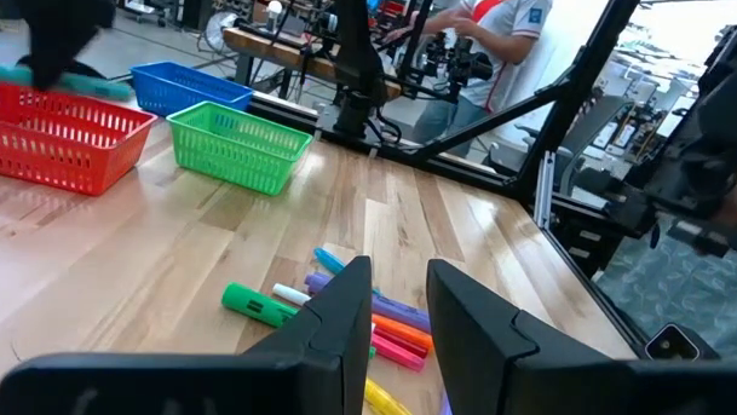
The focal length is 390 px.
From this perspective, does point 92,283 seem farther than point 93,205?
No

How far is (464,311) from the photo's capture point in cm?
7.7

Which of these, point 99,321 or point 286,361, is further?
point 99,321

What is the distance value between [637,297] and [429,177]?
95.34 inches

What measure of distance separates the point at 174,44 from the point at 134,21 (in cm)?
77.7

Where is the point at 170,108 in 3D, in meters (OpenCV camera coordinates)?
(-0.298, -0.149, 0.588)

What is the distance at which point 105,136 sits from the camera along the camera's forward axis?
44.9cm

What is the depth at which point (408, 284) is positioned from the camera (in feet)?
1.36

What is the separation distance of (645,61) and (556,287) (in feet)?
11.76

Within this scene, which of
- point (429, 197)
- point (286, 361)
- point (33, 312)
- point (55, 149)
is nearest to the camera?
point (286, 361)

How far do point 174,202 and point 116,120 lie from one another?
0.13 meters

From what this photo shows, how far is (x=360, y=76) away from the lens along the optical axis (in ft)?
2.20

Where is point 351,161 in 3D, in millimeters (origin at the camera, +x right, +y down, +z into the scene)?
(-30, -81, 697)

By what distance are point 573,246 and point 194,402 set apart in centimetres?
90.2

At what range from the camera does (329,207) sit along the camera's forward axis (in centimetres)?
51.2

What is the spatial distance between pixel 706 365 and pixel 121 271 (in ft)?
1.17

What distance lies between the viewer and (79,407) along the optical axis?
0.04 metres

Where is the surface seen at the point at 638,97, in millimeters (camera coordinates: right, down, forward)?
(2133, -870, 3061)

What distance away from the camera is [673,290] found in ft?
7.27

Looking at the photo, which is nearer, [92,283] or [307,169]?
[92,283]

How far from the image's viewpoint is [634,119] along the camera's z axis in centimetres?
302.8

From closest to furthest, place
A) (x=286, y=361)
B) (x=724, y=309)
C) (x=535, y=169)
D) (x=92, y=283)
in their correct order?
(x=286, y=361) < (x=92, y=283) < (x=535, y=169) < (x=724, y=309)

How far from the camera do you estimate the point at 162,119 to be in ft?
1.95
